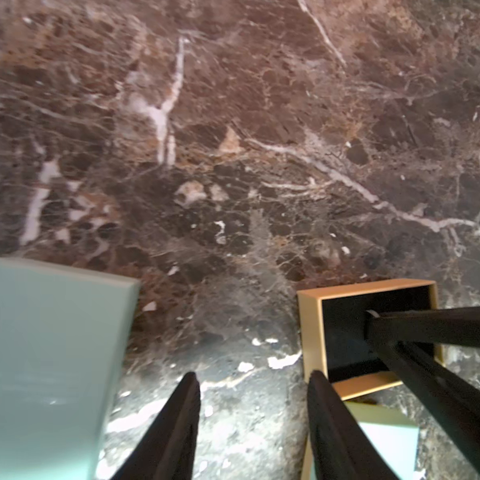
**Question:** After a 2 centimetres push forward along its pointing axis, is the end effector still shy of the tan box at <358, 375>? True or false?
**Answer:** True.

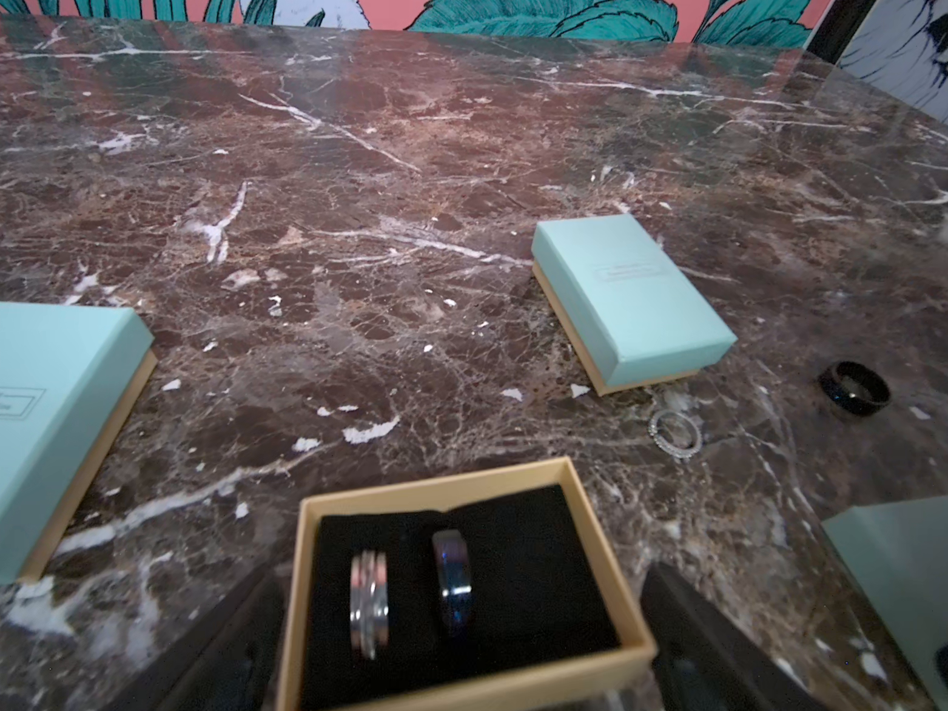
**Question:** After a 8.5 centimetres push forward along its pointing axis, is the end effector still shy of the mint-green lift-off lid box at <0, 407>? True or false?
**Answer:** False.

